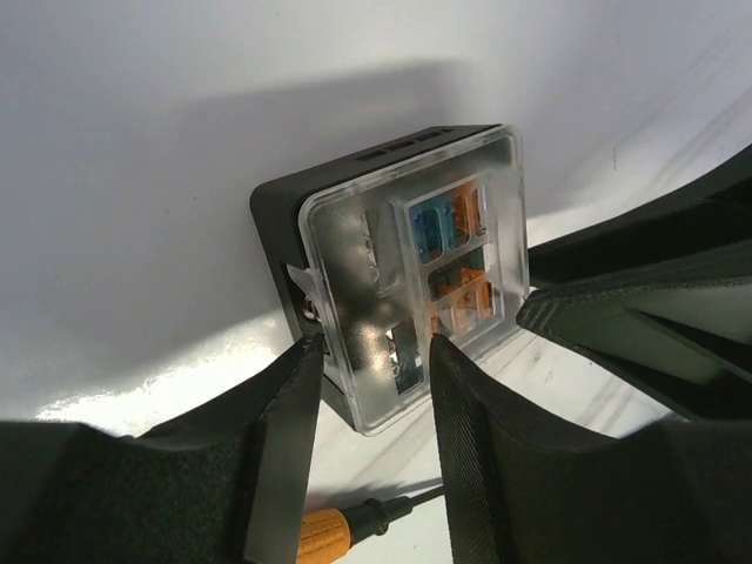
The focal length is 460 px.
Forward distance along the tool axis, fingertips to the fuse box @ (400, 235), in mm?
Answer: 21 millimetres ahead.
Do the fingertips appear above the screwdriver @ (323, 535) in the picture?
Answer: Yes.
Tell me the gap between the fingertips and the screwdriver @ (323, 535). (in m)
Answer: The screwdriver @ (323, 535) is 0.091 metres away.
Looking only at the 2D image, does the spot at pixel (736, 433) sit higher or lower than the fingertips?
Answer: In the 2D image, the spot at pixel (736, 433) appears lower than the fingertips.
